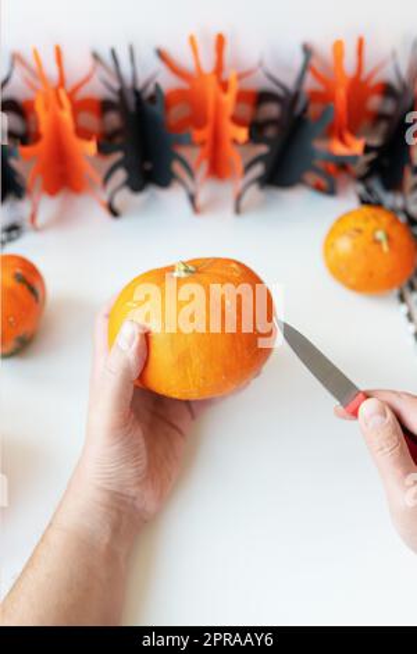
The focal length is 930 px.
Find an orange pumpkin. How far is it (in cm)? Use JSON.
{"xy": [199, 326], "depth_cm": 69.8}
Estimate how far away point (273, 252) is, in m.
0.97
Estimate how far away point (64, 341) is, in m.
0.89
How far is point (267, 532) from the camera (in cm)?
77.7
